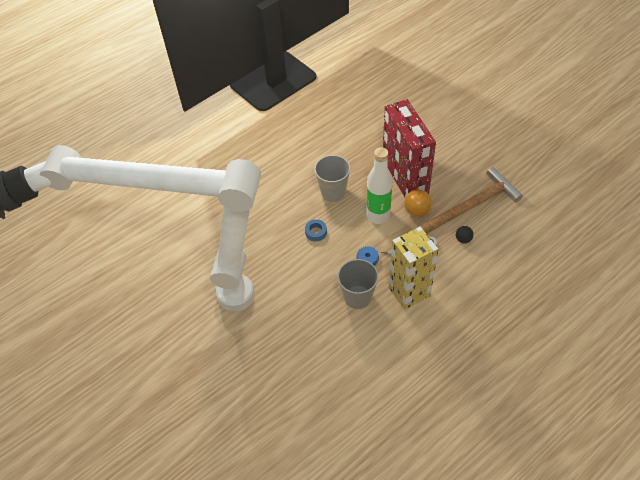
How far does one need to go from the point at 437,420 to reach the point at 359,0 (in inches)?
55.83

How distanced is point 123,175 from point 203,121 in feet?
2.065

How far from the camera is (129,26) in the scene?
222.8 centimetres

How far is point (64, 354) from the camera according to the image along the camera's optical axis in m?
1.561

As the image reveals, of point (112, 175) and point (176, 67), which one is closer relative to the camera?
point (112, 175)

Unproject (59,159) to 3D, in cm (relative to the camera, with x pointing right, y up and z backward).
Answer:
(-54.8, 16.9, -145.9)

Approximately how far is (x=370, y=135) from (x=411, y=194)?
28.0 centimetres

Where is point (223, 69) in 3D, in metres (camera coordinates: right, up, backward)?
(-0.261, 0.461, -1.875)

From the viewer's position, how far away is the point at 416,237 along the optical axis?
1.467m

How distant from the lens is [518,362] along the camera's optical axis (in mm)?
1504

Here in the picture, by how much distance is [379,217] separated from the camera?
1.712 m

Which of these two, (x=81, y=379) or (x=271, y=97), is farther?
(x=271, y=97)

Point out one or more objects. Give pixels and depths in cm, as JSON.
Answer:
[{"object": "hammer", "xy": [475, 200], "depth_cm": 173.3}, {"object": "monitor", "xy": [241, 45], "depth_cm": 186.6}]

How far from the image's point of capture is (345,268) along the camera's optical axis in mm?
1568

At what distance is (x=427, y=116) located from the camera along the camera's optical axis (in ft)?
6.370

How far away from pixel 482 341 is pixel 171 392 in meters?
0.690

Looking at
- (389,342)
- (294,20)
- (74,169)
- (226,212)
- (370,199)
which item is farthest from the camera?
(294,20)

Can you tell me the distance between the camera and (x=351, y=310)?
159.5 cm
